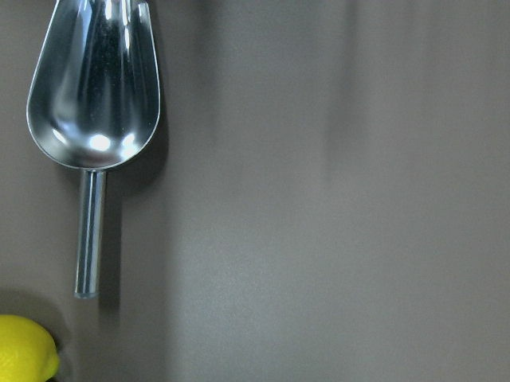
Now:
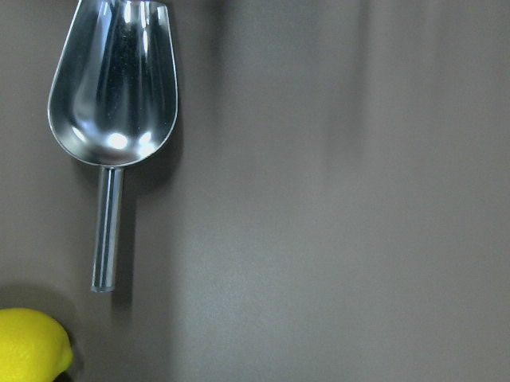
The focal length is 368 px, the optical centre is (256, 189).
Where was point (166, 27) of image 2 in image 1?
[148, 24]
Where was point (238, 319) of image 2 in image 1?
[229, 322]
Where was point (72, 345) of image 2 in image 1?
[59, 352]
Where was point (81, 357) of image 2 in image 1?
[69, 364]
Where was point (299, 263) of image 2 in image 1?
[289, 264]
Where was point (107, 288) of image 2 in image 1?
[91, 294]
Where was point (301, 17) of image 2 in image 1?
[287, 13]
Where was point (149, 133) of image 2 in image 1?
[132, 134]
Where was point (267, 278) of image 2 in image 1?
[257, 279]
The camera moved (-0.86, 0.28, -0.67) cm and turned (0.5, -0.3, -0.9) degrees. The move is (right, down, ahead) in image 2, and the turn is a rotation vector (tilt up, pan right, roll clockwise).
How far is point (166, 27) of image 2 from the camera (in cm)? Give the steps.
Same point in image 1: (148, 24)
Lens distortion: small
With the camera's turn undone = (148, 24) rotated by (-0.5, 0.3, 0.9) degrees = (153, 26)
Parallax in x = 153 - 166 = -13 px
Pixels from centre = 153 - 256 = -103 px
Depth = (focal length * move right - pixels from centre * move ahead) / parallax = (368 * (-0.86) - (-103) * (-0.67)) / (-13) = (-316.48 - 69.01) / (-13) = -385.49 / (-13) = 29.7 cm
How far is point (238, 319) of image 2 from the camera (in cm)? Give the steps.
Same point in image 1: (229, 322)
Lens distortion: small
With the camera's turn undone = (229, 322) rotated by (-0.5, 0.3, 0.9) degrees = (229, 325)
Parallax in x = 229 - 238 = -9 px, too small to triangulate
Depth by eye: about 33.4 cm
